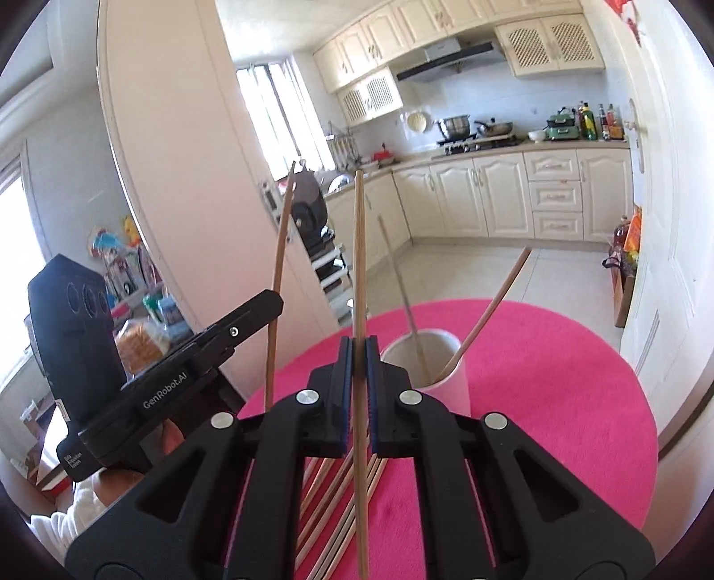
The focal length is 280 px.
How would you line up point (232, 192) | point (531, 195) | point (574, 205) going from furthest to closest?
point (531, 195) > point (574, 205) > point (232, 192)

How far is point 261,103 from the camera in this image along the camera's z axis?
2156mm

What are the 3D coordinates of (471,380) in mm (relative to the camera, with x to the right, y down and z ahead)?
(139, 131, 304)

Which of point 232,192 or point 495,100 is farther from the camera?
point 495,100

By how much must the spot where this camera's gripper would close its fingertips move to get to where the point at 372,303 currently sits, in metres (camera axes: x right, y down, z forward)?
(0.098, 0.163, 1.817)

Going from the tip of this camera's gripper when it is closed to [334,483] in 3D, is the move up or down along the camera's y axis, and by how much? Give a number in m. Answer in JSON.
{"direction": "down", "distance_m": 0.187}

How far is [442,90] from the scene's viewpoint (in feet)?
6.563

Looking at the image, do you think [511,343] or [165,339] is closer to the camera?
[511,343]

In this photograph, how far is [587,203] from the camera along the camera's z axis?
1.313m

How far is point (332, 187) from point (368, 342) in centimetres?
234.8

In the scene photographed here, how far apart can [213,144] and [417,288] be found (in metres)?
1.689

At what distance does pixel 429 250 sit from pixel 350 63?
1.970m

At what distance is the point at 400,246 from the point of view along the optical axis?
253.0 centimetres

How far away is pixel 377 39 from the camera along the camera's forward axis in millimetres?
1749

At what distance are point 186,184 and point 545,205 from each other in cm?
202.1

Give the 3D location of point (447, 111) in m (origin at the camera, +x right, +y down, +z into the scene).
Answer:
(0.807, -1.485, 2.105)

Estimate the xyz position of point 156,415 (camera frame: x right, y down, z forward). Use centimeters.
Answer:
(-7.7, 5.4, 7.4)

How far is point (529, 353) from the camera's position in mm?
297

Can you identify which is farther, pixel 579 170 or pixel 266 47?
pixel 266 47

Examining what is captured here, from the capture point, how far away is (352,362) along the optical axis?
0.341 feet

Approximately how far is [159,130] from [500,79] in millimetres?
2351

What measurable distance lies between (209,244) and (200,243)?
18 mm

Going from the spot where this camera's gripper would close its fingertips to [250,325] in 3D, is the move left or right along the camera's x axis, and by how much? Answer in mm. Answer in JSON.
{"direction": "left", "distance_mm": 64}

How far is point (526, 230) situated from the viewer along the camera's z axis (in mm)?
1786

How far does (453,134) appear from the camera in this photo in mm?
1980

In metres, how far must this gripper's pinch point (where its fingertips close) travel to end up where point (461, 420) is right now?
0.065

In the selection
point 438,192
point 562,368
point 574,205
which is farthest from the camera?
point 438,192
